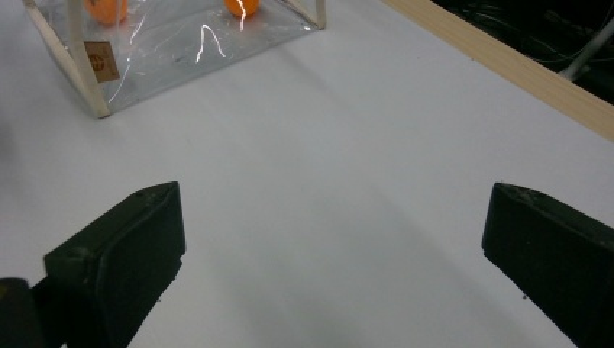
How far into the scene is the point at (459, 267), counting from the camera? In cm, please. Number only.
20.9

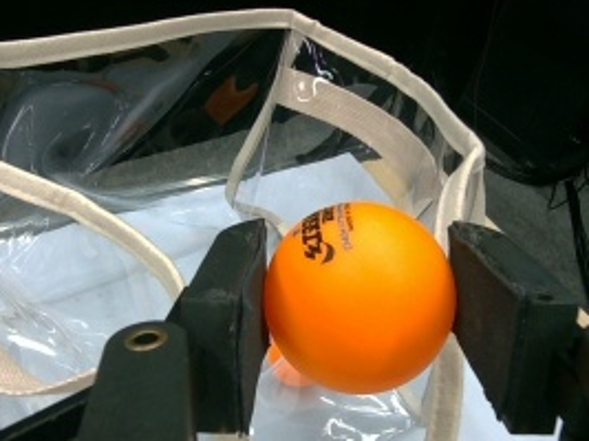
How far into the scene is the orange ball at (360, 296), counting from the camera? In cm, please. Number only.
8.6

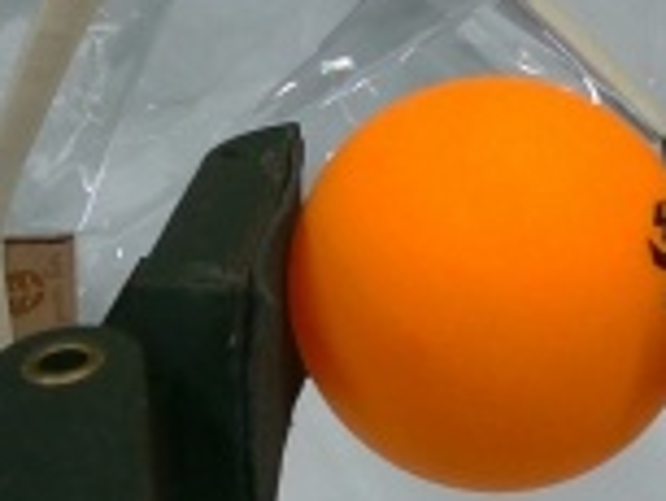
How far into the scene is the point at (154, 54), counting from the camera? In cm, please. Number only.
36.7

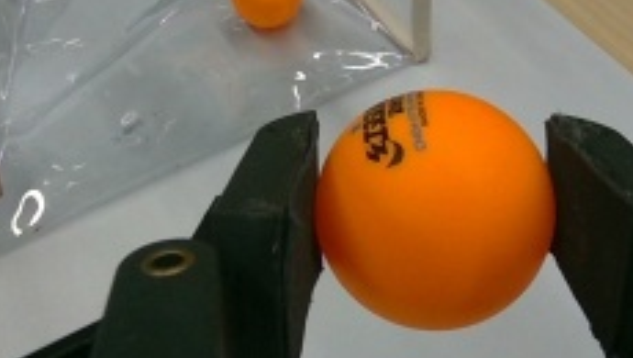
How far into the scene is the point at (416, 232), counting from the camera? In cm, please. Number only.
8.1

